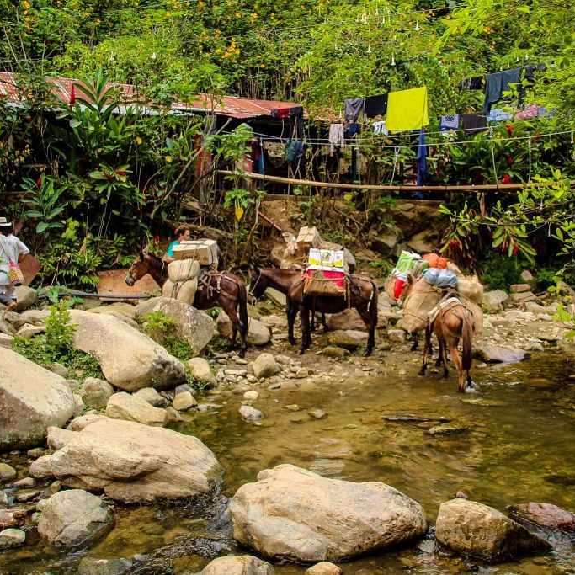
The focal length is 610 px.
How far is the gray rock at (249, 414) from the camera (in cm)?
797.7
